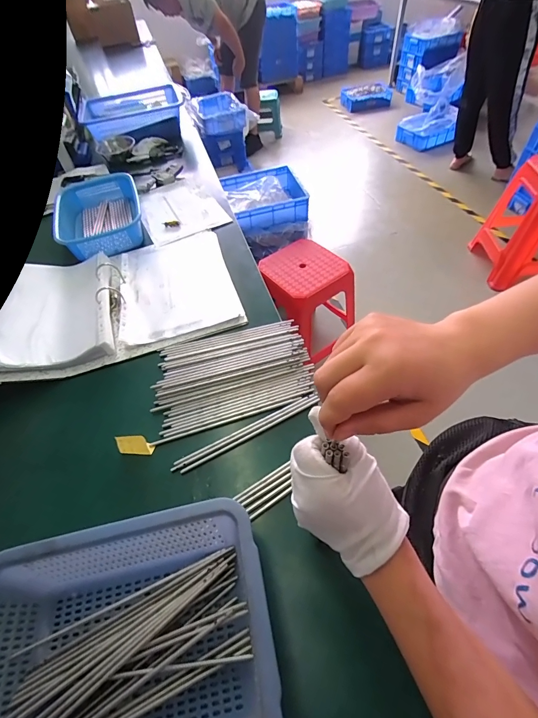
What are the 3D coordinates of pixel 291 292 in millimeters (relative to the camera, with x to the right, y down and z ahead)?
(73, -216, 1115)

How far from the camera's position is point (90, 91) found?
7.154ft

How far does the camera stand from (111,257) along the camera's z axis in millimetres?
808

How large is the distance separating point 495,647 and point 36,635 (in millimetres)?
468

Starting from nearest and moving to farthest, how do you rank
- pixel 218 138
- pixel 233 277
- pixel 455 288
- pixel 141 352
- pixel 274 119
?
pixel 141 352, pixel 233 277, pixel 455 288, pixel 218 138, pixel 274 119

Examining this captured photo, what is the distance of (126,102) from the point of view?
1173mm

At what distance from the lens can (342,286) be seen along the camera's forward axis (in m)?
1.171

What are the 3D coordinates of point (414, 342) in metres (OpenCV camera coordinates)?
(0.093, -0.011, 0.221)

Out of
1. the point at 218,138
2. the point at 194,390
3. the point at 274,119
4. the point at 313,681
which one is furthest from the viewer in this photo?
the point at 274,119

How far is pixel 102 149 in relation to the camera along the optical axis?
1016 mm

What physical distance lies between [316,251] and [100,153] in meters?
0.729

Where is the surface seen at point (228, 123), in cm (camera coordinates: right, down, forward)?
(-22.0, -128.4, 187.4)

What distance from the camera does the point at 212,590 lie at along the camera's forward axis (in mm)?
410

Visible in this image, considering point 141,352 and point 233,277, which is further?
point 233,277

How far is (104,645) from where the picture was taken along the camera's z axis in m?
0.386

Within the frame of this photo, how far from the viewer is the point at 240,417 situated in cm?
54.9

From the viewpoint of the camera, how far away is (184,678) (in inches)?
13.92

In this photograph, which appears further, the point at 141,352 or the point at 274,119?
the point at 274,119

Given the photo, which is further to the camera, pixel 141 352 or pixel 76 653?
pixel 141 352

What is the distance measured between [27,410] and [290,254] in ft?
2.969

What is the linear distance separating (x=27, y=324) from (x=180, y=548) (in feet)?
1.662

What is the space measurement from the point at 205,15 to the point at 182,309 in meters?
1.874

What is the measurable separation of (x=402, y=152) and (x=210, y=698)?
2.667m
